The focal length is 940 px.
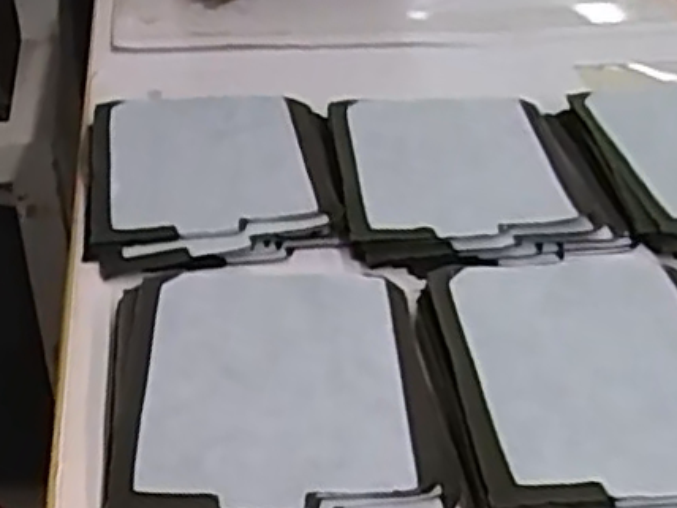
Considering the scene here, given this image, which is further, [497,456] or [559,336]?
[559,336]

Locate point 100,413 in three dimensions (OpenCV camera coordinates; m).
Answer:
(-0.100, 0.067, 0.392)

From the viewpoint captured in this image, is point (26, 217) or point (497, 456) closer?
point (497, 456)

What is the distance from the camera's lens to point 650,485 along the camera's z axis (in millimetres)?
376

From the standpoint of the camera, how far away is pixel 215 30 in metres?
0.655

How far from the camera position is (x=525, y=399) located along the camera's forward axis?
40.1cm

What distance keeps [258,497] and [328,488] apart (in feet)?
0.088

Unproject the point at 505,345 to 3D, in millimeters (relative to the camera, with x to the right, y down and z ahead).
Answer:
(72, 40, 425)

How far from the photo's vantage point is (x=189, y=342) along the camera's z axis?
0.416 metres

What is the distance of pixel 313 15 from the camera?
0.699 m

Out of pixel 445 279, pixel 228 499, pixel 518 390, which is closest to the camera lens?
pixel 228 499

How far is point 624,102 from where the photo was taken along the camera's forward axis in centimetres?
58.9

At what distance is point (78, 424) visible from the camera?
0.390m

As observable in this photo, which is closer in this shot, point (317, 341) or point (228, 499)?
point (228, 499)

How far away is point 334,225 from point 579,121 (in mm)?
184

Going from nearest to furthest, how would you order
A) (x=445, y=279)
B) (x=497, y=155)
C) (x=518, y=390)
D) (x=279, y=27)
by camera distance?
(x=518, y=390)
(x=445, y=279)
(x=497, y=155)
(x=279, y=27)

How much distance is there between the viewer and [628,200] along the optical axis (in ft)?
1.695

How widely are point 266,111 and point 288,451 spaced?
0.240 meters

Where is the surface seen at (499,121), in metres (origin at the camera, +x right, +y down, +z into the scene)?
(0.095, -0.079, 0.568)

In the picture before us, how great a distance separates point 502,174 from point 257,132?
0.138 m

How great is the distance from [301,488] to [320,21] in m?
0.418

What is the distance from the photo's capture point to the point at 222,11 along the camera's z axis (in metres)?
0.670

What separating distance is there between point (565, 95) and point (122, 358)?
325 millimetres
